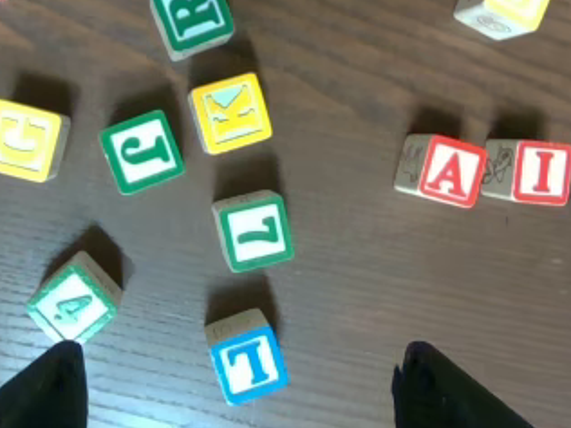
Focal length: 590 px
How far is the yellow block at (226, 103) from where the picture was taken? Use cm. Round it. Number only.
26
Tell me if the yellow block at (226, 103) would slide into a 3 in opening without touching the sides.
yes
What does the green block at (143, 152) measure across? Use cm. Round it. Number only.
3
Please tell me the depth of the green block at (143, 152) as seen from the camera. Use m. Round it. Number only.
0.25
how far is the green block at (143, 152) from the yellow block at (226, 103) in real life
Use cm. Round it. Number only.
4
